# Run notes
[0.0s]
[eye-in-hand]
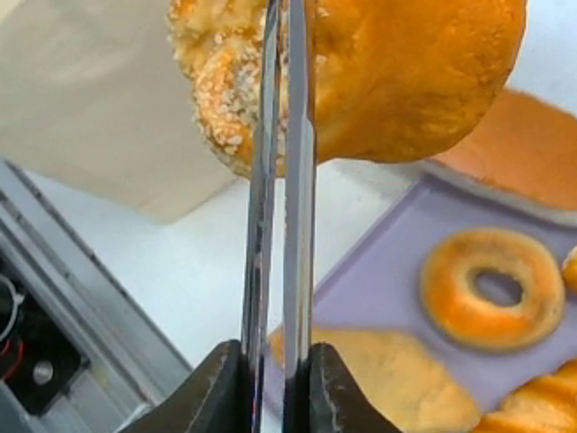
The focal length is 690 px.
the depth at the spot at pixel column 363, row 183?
0.551 metres

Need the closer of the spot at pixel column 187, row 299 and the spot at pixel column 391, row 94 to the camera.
The spot at pixel column 391, row 94

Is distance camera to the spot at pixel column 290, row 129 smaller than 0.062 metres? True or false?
False

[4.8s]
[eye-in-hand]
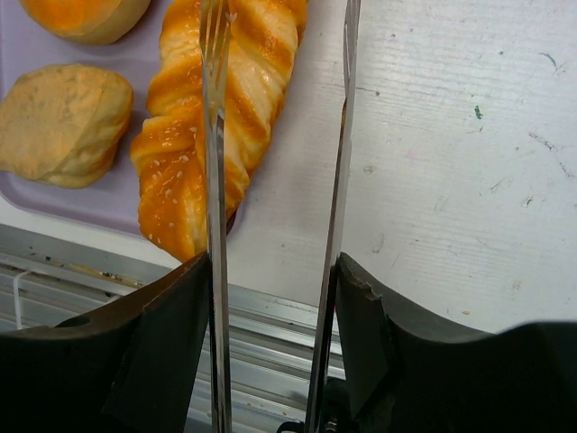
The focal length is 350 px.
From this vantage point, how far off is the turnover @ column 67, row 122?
0.211 metres

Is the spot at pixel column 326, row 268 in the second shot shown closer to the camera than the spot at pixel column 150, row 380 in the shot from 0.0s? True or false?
True

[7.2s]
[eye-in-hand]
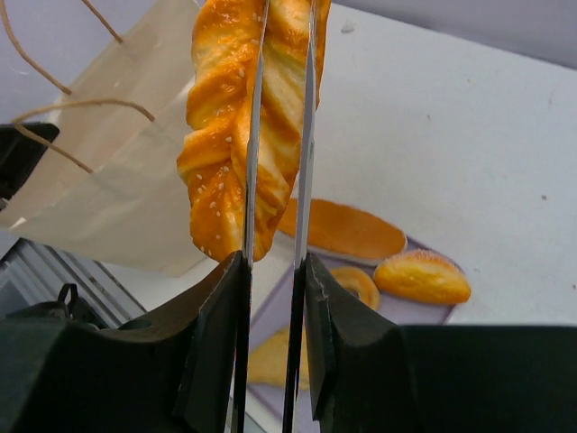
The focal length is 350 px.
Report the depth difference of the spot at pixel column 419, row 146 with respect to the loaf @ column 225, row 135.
0.358 metres

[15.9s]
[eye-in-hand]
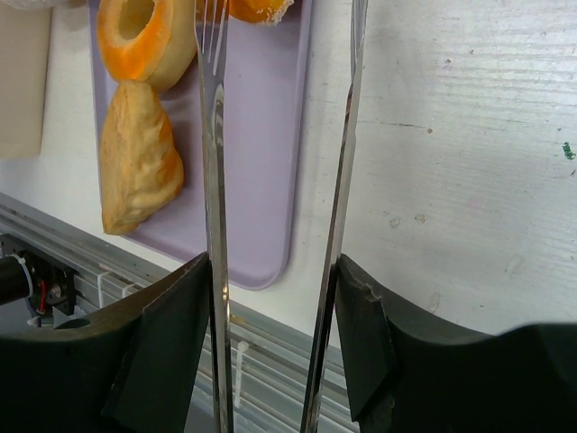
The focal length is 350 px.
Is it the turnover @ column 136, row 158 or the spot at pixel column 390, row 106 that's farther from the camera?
The turnover @ column 136, row 158

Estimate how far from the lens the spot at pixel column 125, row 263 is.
0.390 metres

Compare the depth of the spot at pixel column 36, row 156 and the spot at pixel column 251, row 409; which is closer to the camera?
The spot at pixel column 251, row 409

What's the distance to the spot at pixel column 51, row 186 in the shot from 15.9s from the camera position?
0.436 metres

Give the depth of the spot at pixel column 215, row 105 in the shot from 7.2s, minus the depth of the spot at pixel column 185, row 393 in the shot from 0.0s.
0.095 metres

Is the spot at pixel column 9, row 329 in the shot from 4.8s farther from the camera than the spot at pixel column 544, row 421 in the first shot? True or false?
False

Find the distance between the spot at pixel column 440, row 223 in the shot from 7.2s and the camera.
0.509 metres

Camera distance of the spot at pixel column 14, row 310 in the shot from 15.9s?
0.576 metres

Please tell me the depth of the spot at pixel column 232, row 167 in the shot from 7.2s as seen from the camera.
0.209 metres

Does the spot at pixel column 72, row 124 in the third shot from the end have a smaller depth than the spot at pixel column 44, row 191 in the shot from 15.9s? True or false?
True

